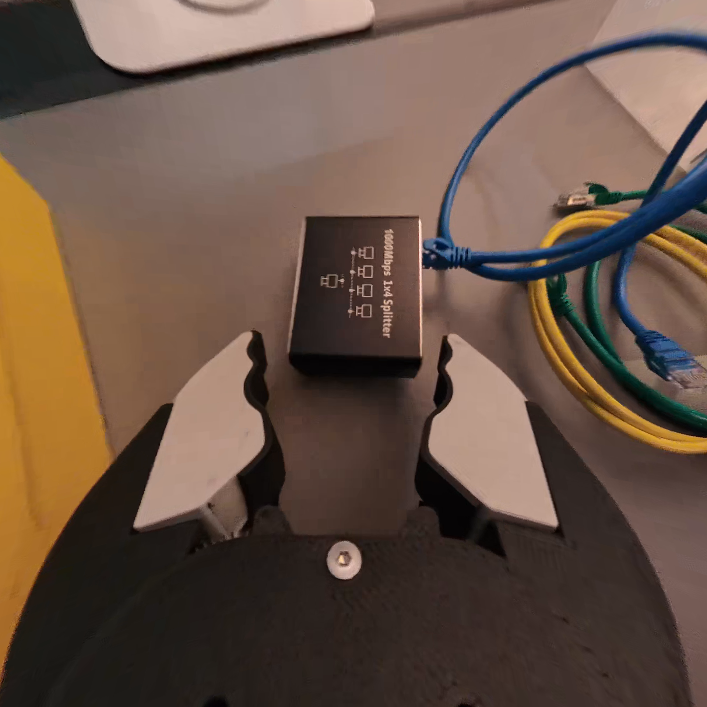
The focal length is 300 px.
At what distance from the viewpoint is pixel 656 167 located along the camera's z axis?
23.8 centimetres

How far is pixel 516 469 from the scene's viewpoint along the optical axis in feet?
0.225

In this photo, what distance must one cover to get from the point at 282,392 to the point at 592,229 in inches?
9.50

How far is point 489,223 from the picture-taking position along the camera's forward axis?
20.6cm

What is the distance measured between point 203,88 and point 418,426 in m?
0.281

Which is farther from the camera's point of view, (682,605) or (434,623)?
(682,605)

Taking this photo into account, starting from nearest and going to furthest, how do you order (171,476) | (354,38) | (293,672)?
(293,672), (171,476), (354,38)

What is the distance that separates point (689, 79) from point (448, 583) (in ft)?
1.209

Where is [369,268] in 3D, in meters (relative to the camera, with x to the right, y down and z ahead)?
(0.008, -0.042, 0.147)

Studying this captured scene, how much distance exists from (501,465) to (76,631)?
0.082 meters

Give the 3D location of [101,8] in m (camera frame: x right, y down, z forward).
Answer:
(-0.191, -0.262, 0.225)

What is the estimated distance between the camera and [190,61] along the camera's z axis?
219 mm

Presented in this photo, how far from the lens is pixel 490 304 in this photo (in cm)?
18.8

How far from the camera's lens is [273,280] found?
0.179 meters

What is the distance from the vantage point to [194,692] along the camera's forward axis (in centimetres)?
3.8

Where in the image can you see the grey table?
[172, 229]

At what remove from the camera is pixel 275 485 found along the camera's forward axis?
0.079 meters

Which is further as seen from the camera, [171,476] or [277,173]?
[277,173]
